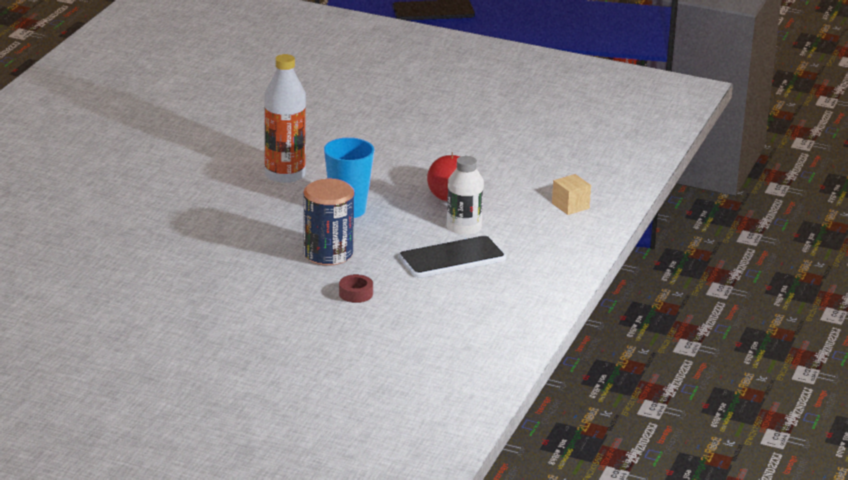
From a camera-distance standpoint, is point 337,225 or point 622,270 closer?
point 337,225

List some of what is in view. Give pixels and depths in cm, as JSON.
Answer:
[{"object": "bottle", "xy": [465, 197], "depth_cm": 354.5}, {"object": "block", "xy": [571, 194], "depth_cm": 362.2}]

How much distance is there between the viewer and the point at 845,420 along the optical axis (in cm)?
433.1

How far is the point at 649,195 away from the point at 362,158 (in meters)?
0.471

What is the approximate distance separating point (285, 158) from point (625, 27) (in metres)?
1.284

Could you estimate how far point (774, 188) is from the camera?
5100 millimetres

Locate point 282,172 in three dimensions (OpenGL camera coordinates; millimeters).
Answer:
(-221, 105, -3694)

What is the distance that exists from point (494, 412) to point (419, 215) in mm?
543

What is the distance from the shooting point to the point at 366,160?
3.559 m

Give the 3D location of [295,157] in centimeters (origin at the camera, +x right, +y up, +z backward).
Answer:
(-20.0, 12.8, -368.7)

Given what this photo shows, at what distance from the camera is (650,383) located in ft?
14.500

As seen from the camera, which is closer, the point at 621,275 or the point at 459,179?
the point at 459,179

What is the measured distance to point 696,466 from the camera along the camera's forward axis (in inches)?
165.00

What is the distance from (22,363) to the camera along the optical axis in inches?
127.26

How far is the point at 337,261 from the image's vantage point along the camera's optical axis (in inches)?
136.99

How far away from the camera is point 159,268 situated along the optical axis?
3463 mm

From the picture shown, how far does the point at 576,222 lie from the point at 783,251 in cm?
134.5
